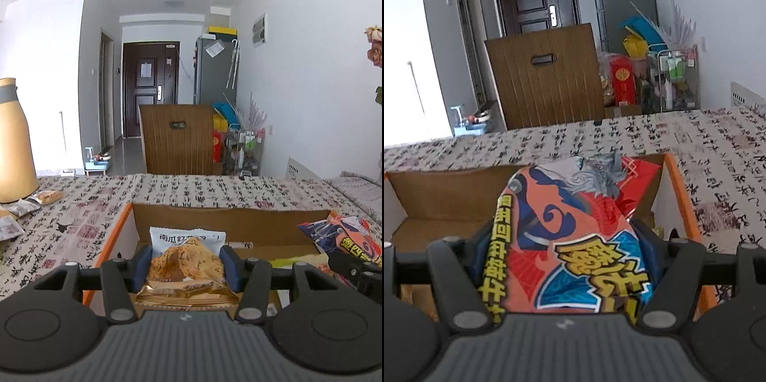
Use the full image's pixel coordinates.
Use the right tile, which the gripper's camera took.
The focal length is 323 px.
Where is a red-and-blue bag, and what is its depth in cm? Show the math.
Location: (579, 235)
Edges: (492, 235), (639, 237)
Apparent span = √((639 - 492)² + (237 - 235)²) = 147 px
Actual span ≈ 5.2 cm
Distance from the camera = focal length × actual span / apparent span = 323 × 5.2 / 147 = 11.4 cm
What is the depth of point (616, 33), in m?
2.800
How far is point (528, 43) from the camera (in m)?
1.101
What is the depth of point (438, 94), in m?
2.634
